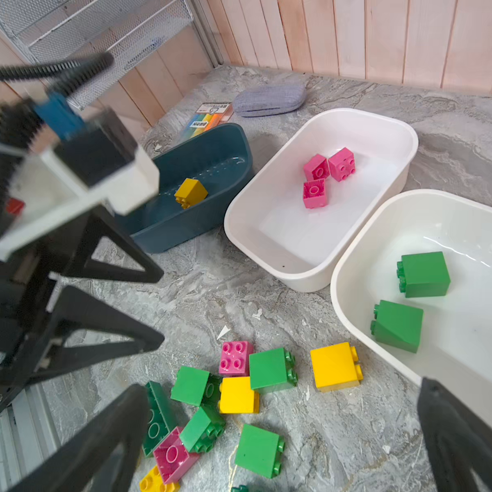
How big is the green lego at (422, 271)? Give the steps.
Actual size ~ 4.1 cm
Opposite edges: (421, 253), (425, 296)
Size in pixels = sqrt((425 - 421)**2 + (296 - 253)**2) = 43 px
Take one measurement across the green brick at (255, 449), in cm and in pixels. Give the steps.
Actual size ~ 4.1 cm
Opposite edges: (238, 444), (280, 458)
Size in pixels = sqrt((280 - 238)**2 + (458 - 444)**2) = 44 px
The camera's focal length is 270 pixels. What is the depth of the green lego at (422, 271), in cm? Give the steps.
Depth = focal length * actual size / size in pixels = 270 * 4.1 / 43 = 25.7 cm
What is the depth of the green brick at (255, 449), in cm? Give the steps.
Depth = focal length * actual size / size in pixels = 270 * 4.1 / 44 = 25.2 cm
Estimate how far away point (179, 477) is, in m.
0.270
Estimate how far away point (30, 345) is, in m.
0.149
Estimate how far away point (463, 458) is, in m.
0.074
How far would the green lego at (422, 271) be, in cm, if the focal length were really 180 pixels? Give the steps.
Depth = focal length * actual size / size in pixels = 180 * 4.1 / 43 = 17.2 cm
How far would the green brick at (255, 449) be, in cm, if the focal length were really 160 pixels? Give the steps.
Depth = focal length * actual size / size in pixels = 160 * 4.1 / 44 = 14.9 cm
